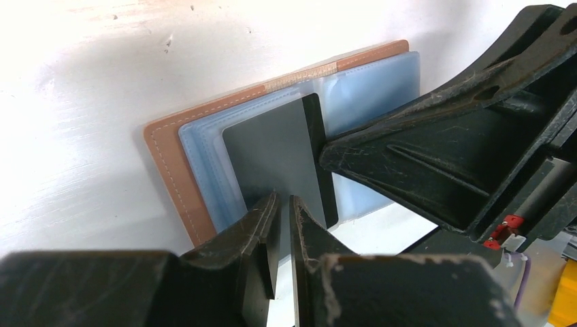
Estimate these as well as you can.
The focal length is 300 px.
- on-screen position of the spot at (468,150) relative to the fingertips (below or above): Above.
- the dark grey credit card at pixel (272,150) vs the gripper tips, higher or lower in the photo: Higher.
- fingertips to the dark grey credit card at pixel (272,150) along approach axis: 3.8 cm.
